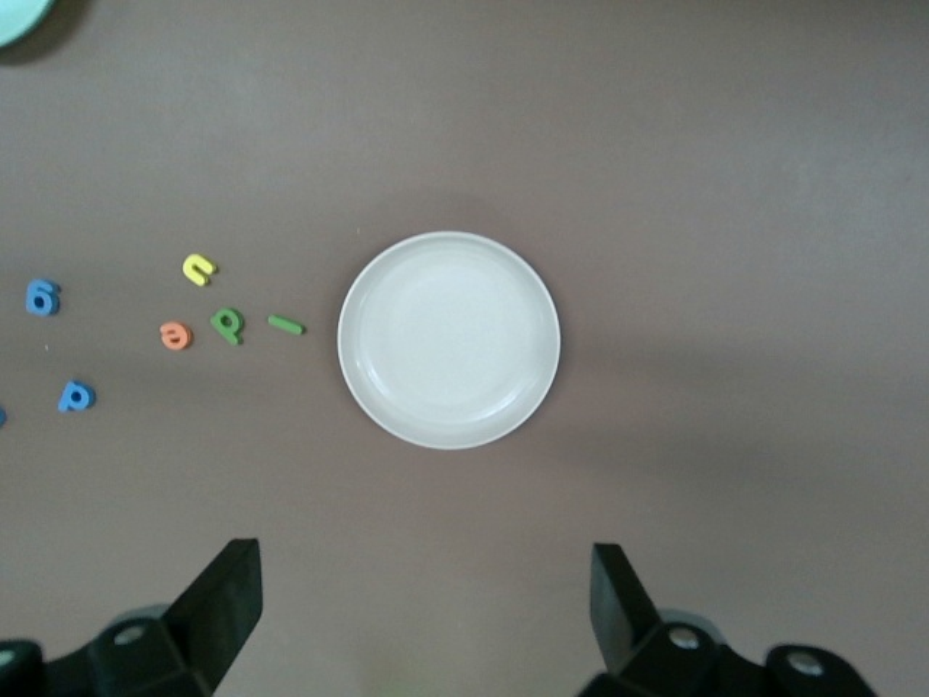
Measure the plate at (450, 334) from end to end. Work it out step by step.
Actual size: about 19.8 cm
Endpoints: (338, 340), (559, 340)
Size in pixels = 559 - 338 = 221 px
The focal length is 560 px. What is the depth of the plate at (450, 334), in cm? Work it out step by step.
Depth = focal length * actual size / size in pixels = 560 * 19.8 / 221 = 50.2 cm
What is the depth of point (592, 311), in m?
0.52
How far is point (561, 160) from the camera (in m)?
0.49
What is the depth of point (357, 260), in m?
0.51
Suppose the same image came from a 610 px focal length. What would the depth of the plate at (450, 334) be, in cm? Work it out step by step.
Depth = focal length * actual size / size in pixels = 610 * 19.8 / 221 = 54.7 cm
